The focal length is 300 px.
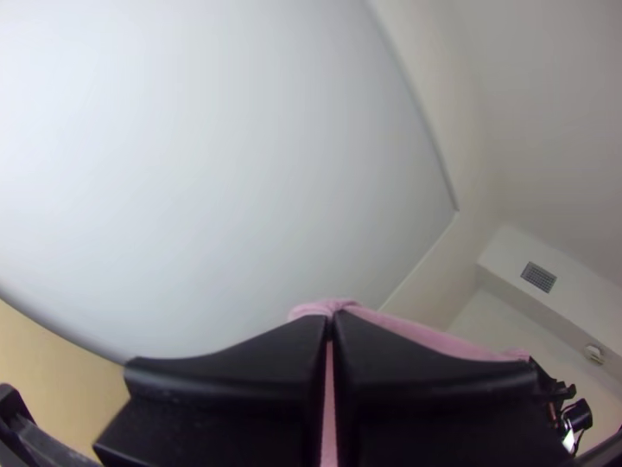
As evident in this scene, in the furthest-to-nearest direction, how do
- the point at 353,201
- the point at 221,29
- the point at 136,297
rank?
the point at 353,201 > the point at 136,297 > the point at 221,29

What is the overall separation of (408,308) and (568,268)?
3.832 ft

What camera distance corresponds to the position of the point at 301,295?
1.011 meters

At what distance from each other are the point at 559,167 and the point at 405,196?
2.638 ft

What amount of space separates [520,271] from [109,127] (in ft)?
7.007

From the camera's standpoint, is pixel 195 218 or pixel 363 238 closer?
pixel 195 218

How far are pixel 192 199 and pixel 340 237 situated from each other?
511 mm

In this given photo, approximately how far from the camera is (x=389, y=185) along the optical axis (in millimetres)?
1033

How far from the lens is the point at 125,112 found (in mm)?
533

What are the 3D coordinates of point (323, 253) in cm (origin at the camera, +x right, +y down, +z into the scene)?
(4.1, 6.8, 99.1)

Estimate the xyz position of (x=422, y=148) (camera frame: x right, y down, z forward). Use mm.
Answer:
(427, -330, 1059)

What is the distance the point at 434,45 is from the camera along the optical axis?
828 millimetres

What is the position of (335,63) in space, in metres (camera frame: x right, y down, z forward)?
(0.063, -0.480, 0.743)

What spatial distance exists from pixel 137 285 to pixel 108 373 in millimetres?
250

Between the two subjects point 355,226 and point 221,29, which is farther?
point 355,226

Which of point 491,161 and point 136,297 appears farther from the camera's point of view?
point 491,161

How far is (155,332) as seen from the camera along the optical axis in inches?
30.01

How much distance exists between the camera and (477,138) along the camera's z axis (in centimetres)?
116.6

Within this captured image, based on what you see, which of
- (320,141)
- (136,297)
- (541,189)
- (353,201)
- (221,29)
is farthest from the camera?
(541,189)

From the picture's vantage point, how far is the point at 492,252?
1.721 m

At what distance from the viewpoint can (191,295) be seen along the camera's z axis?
78.9 centimetres

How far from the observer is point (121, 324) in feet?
2.275

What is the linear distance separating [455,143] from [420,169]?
0.213m
